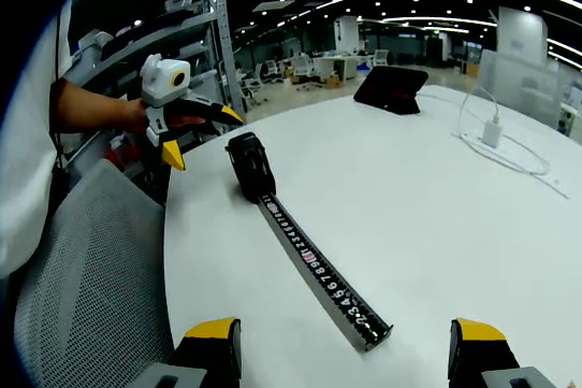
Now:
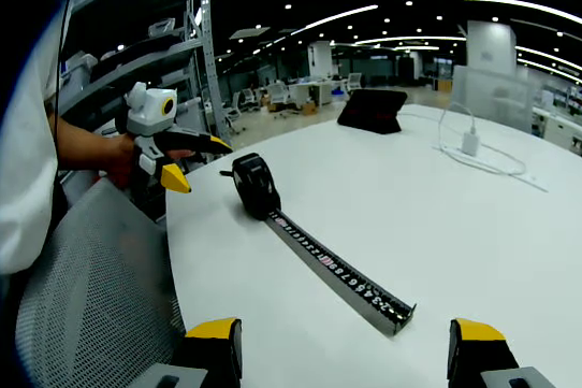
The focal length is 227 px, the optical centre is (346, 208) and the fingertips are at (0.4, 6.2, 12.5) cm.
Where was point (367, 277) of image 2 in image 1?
[348, 283]
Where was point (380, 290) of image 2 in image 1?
[359, 300]
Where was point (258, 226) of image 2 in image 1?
[251, 209]
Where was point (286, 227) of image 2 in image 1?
[276, 213]
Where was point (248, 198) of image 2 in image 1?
[243, 179]
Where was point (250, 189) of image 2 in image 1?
[244, 170]
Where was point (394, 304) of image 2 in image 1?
[371, 318]
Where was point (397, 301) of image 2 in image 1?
[375, 316]
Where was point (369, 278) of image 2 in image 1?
[350, 285]
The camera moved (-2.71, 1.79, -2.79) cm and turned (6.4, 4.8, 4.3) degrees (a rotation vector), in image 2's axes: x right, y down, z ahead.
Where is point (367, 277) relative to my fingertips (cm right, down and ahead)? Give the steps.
Match in image 1: (348, 283)
Lens distortion: small
Corrected for the turn = (348, 283) rotated by (-6.4, -4.8, -4.3) degrees = (335, 313)
Disparity in y = 313 - 277 = 36 px
Pixels from centre = 313 - 208 = 105 px
Depth = (focal length * move down - pixels from centre * move ahead) / disparity = (227 * 1.79 - 105 * (-2.79)) / 36 = (406.33 - (-292.95)) / 36 = 699.28 / 36 = 19.4 cm
Right of the camera ≈ 1.9 cm
Down from the camera ≈ 6.2 cm
From the fingertips = (right, down, depth) - fingertips = (1.9, 6.2, 19.4) - (0.4, 6.2, 12.5) = (1.5, 0.0, 6.9) cm
If I closed now, would that point be between the fingertips? no
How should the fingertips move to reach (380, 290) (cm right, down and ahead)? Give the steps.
Match in image 1: (359, 300)
Lens distortion: small
Corrected for the turn = (359, 300) rotated by (-6.4, -4.8, -4.3) degrees = (348, 330)
Disparity in y = 330 - 290 = 40 px
Pixels from centre = 330 - 208 = 122 px
Depth = (focal length * move down - pixels from centre * move ahead) / disparity = (227 * 1.79 - 122 * (-2.79)) / 40 = (406.33 - (-340.38)) / 40 = 746.71 / 40 = 18.7 cm
Right of the camera ≈ 3.0 cm
Down from the camera ≈ 7.1 cm
From the fingertips = (right, down, depth) - fingertips = (3.0, 7.1, 18.7) - (0.4, 6.2, 12.5) = (2.6, 0.9, 6.2) cm
If I closed now, would that point be between the fingertips? no
